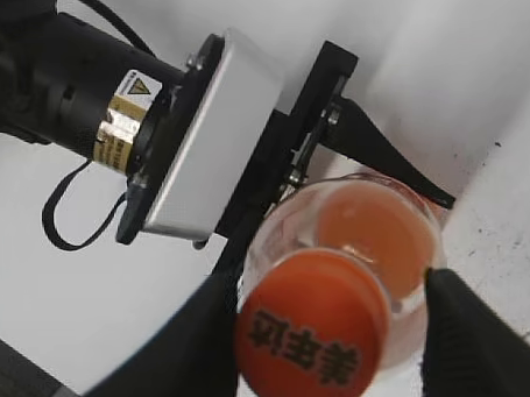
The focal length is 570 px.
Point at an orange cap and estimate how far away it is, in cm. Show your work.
Position in the image: (310, 331)
Edges: (247, 299), (378, 365)
Span in pixels = √((378 − 247)² + (365 − 299)²) = 147 px
Actual span ≈ 2.9 cm
Distance = focal length × actual span / span in pixels = 570 × 2.9 / 147 = 11.2 cm
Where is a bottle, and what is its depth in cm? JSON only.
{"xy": [339, 257], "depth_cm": 12.0}
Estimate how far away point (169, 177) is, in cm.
18.8
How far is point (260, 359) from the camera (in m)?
0.111
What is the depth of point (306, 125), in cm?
26.6
